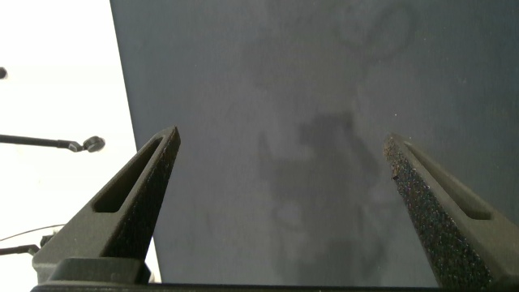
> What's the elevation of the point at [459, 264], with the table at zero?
about 8.8 inches
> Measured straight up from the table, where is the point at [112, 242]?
about 9.8 inches
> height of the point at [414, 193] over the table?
about 7.7 inches
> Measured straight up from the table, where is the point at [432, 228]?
about 8.2 inches
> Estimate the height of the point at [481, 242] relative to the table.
about 8.9 inches
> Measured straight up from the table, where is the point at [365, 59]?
about 0.0 inches
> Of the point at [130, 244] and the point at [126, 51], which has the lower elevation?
the point at [126, 51]
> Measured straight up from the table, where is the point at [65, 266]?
about 10.1 inches
